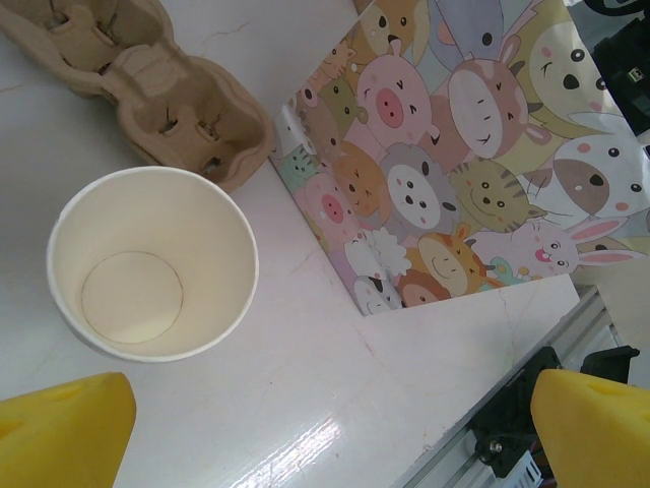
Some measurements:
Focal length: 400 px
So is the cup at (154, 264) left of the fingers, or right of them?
left

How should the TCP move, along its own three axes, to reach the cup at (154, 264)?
11.9 cm to the left, 5.8 cm down and 16.7 cm forward

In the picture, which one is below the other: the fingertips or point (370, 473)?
point (370, 473)

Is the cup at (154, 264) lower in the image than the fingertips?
no

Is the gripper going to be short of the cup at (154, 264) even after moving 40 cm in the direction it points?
no

